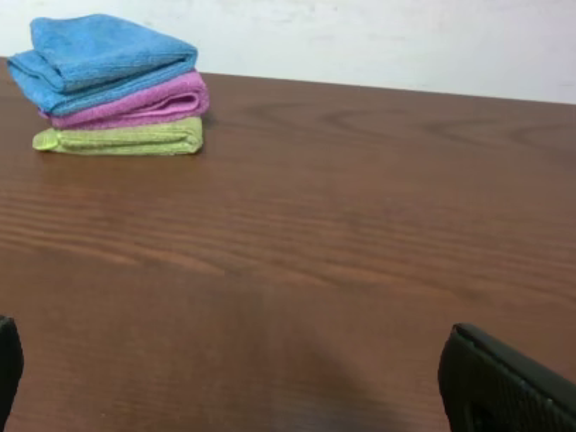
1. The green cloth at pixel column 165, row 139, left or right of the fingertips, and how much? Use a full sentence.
I need to move sideways to line up with the green cloth at pixel column 165, row 139, and the move is 59 millimetres to the left.
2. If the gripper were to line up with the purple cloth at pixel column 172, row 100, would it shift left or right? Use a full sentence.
The purple cloth at pixel column 172, row 100 lies to the gripper's left.
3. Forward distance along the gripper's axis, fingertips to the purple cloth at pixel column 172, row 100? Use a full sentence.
The axial distance from the jaws to the purple cloth at pixel column 172, row 100 is 367 millimetres.
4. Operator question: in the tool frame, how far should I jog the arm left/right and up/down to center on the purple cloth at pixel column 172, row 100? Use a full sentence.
The in-plane displacement from the gripper axis to the purple cloth at pixel column 172, row 100 amounts to 54 millimetres to the left and 55 millimetres down.
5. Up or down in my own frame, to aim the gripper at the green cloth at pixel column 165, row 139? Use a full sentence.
To aim directly at the green cloth at pixel column 165, row 139, the end effector must shift, in its own frame, down.
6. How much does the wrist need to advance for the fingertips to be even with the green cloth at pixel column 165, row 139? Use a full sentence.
Only counting the approach direction, the green cloth at pixel column 165, row 139 is forward of the fingertip plane by 334 millimetres.
